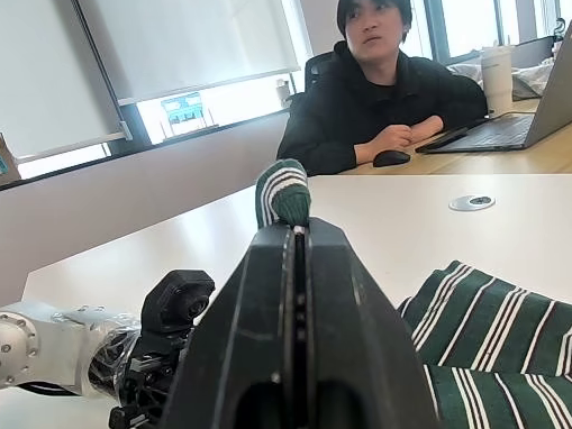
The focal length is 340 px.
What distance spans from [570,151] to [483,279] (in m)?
0.452

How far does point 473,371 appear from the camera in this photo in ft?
0.716

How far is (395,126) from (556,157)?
1.525ft

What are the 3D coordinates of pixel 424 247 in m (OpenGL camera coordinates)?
(0.160, -0.038, -0.391)

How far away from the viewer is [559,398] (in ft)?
0.602

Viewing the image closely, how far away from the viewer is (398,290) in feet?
1.046

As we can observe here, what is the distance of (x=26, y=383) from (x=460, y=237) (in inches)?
17.18

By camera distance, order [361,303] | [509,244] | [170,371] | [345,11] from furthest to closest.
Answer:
[345,11] → [509,244] → [170,371] → [361,303]

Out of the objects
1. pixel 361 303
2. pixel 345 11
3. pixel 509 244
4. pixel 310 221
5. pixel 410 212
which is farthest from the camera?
pixel 345 11

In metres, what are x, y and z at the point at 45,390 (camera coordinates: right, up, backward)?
(-0.201, -0.147, -0.285)

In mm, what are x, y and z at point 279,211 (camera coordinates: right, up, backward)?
(-2, 1, -96)

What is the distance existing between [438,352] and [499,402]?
0.050 metres

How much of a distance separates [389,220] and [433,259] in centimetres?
14.6

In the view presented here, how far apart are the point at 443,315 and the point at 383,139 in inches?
29.80

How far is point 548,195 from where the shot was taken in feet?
1.361

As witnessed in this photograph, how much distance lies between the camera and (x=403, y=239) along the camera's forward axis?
1.398ft

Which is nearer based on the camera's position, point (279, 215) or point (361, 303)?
point (361, 303)

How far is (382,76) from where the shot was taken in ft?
3.239

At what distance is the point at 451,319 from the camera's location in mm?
258

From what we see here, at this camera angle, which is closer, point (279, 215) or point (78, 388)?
point (279, 215)

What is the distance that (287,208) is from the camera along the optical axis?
0.313ft

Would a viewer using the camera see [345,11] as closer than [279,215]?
No

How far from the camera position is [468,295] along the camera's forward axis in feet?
0.893
